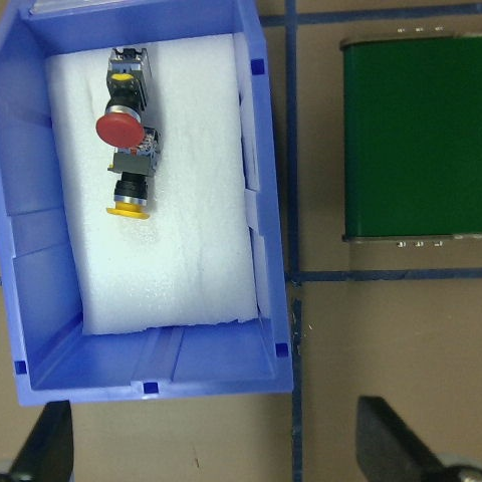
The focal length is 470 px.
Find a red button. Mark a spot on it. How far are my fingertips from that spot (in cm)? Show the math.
Where the fingertips would meet: at (210, 409), depth ≈ 16.0 cm
Red button: at (118, 130), depth ≈ 37.2 cm
Forward = object depth − fingertip depth = 37.2 − 16.0 = 21.2 cm
Right of the fingertips ≈ -5.7 cm
Down from the fingertips ≈ -14.8 cm
Total distance = √(forward² + right² + down²) = √(21.2² + (-5.7)² + (-14.8)²) = 26.5 cm
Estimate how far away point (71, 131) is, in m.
0.43
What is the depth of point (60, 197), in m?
0.43
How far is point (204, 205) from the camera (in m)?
0.43
